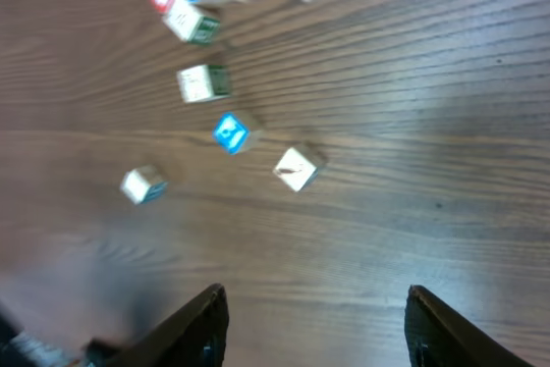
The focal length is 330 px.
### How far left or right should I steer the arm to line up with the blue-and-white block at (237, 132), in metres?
Around 0.073 m to the left.

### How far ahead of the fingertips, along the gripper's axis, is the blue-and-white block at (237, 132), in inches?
8.9 in more.

